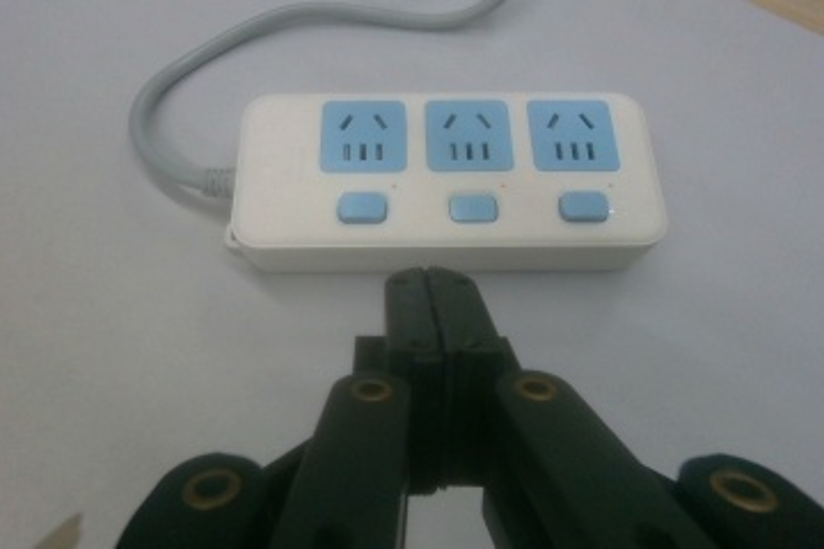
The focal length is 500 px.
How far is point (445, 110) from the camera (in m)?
0.20
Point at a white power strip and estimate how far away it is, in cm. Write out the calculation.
Pixel: (394, 181)
Endpoints: (236, 183), (658, 183)
Span in the image = 658 − 236 = 422 px
Real span ≈ 16.4 cm
Distance = focal length × real span / span in the image = 500 × 16.4 / 422 = 19.4 cm
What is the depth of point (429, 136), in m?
0.20
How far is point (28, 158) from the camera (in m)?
0.23
